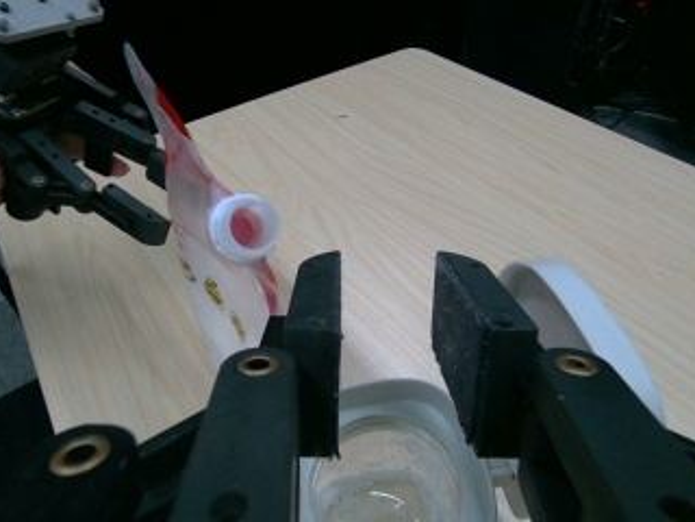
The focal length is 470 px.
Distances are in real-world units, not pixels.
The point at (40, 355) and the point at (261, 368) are thirty-five centimetres apart.
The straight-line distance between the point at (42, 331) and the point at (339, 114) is thirty-nine centimetres.
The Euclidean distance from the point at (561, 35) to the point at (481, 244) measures one hundred thirty-eight centimetres.
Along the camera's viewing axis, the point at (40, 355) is thirty-four centimetres out.
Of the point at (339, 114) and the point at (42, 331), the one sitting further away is the point at (339, 114).
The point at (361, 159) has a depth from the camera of fifty centimetres.
